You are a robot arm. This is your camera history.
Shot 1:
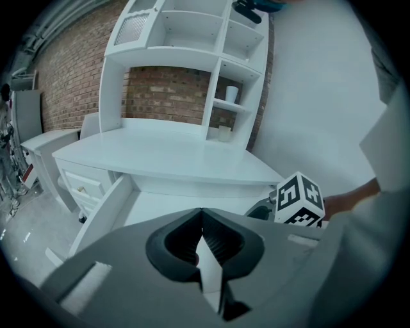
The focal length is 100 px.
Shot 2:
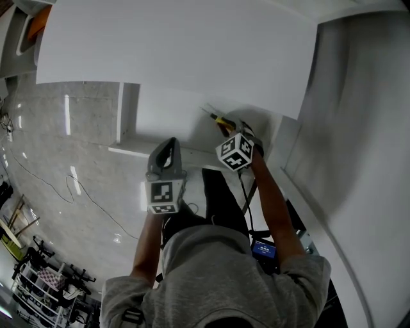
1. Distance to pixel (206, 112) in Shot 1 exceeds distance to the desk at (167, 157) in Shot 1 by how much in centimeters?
28.9
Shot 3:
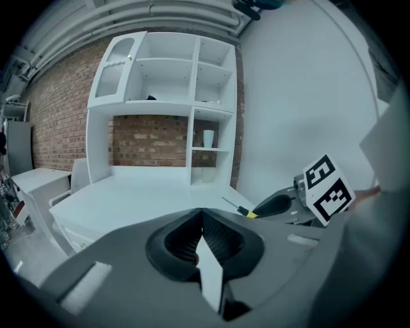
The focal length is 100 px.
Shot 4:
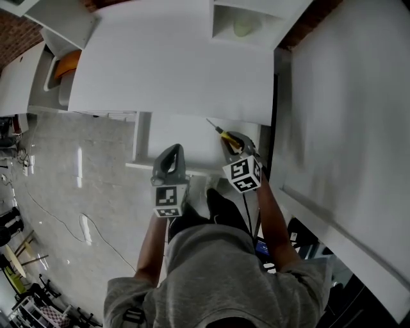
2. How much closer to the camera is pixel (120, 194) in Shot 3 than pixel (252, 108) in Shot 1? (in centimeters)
11.5
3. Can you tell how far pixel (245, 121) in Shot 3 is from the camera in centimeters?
97.2
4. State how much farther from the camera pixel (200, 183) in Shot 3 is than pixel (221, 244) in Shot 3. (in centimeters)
59.7
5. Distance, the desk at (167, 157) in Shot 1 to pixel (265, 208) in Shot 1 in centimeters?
31.8
